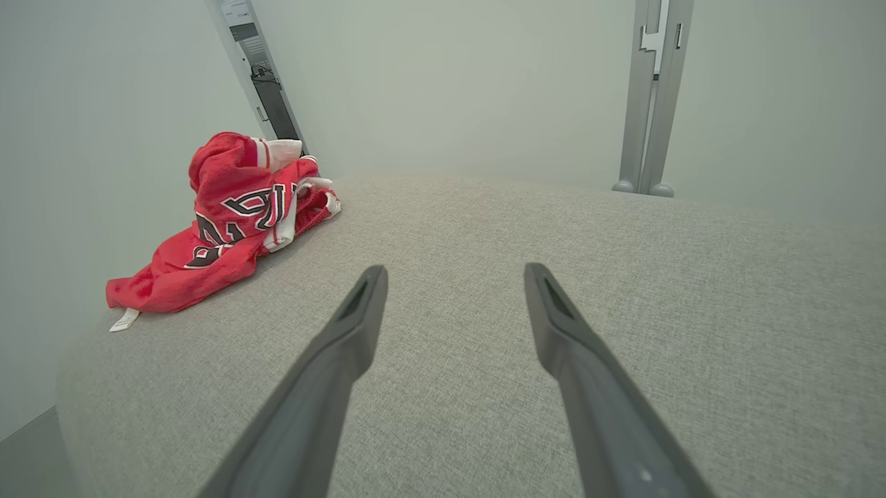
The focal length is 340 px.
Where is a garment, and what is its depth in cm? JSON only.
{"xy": [228, 220], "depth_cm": 33.8}
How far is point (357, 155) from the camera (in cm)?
102.5
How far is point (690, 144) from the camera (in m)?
0.559
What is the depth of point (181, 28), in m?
0.681
